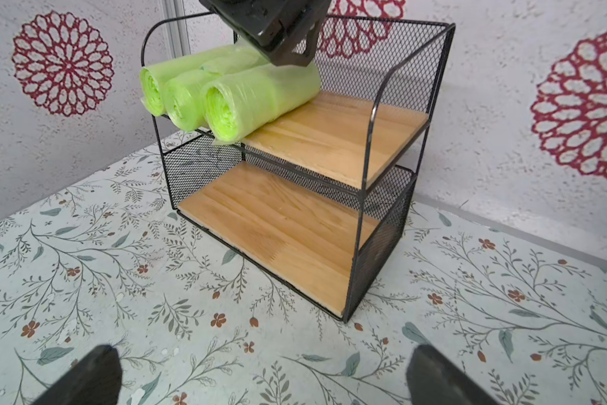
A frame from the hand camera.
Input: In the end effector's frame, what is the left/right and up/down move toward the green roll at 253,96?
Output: Left by 0.5 inches, then up by 0.9 inches.
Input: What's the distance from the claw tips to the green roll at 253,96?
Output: About 9.6 inches.
